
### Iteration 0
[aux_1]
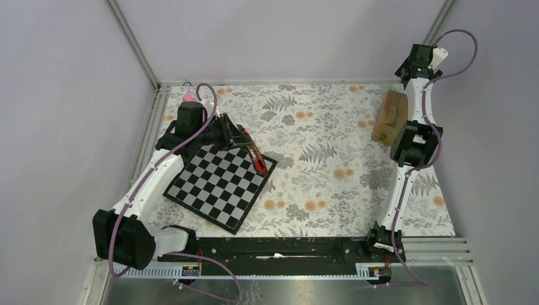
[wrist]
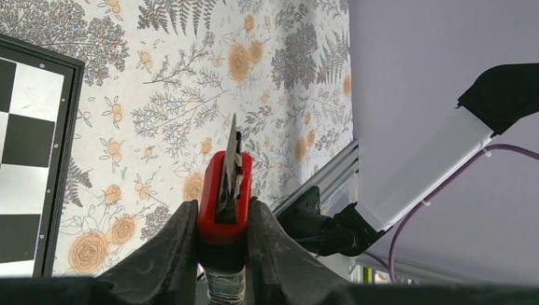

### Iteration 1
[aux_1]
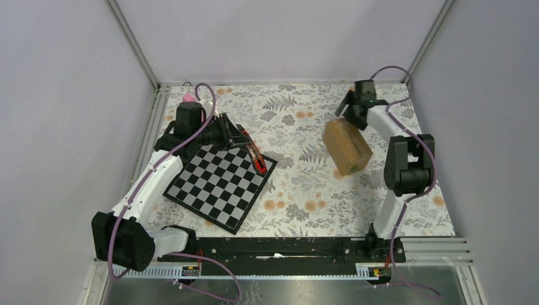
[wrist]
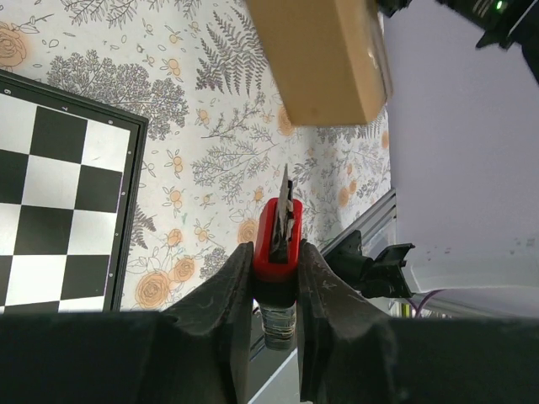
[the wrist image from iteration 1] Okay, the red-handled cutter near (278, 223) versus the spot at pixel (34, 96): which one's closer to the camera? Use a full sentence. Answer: When the red-handled cutter near (278, 223) and the spot at pixel (34, 96) are compared by distance to the camera, the closer is the red-handled cutter near (278, 223).
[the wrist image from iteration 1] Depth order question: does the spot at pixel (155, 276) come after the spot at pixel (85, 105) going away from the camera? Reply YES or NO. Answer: YES
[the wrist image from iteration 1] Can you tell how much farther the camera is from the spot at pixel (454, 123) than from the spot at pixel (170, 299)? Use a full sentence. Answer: From the camera, the spot at pixel (454, 123) is more distant than the spot at pixel (170, 299) by 34.7 cm.
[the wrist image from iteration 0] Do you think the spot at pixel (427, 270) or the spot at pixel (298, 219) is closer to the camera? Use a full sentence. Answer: Depth-wise, of the spot at pixel (427, 270) and the spot at pixel (298, 219), the nearer is the spot at pixel (298, 219).
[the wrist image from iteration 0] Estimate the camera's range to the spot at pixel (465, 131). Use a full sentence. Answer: Along the camera's viewing axis, the spot at pixel (465, 131) is 50.3 cm out.
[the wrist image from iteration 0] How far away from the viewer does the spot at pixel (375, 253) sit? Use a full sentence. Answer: The depth of the spot at pixel (375, 253) is 95.8 cm.
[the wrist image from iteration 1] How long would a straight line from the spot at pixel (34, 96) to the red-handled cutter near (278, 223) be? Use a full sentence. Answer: The distance of the spot at pixel (34, 96) from the red-handled cutter near (278, 223) is about 23.0 cm.
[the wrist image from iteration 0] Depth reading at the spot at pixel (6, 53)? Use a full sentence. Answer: The spot at pixel (6, 53) appears at a camera distance of 25.7 cm.
